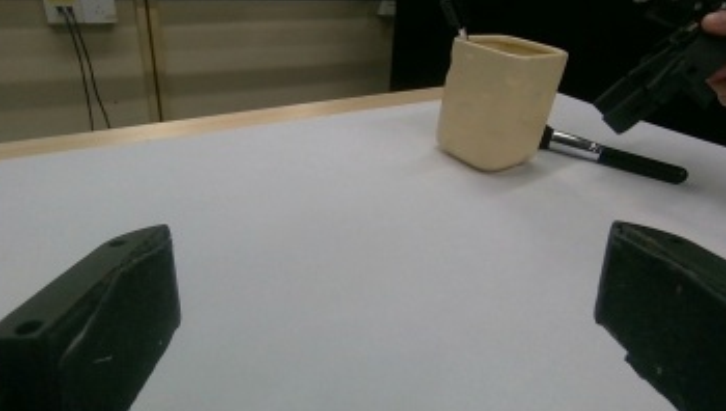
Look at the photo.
* **camera-to-point <664, 140> distance (m):** 0.570
* **viewer distance to point <471, 397> (m):** 0.212
* **point <492, 212> depth (from camera) (m):** 0.367
* **point <334, 17> camera range (m):** 1.683
* **lens-to-point <517, 245> distance (m):** 0.330
* **measured depth of point <658, 171> (m):** 0.453
* **point <334, 17> ↔ point <517, 245> distance (m):** 1.554
